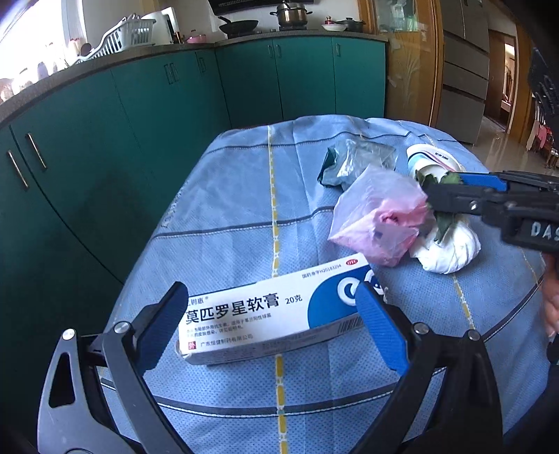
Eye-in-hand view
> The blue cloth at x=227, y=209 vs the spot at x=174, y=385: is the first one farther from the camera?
Yes
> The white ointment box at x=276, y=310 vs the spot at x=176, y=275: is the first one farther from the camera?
No
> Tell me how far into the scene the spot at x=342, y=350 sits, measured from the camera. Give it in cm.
11.9 centimetres
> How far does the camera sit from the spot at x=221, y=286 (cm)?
16.8 centimetres
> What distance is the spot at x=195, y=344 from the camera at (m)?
0.107 metres
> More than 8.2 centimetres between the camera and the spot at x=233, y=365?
Yes
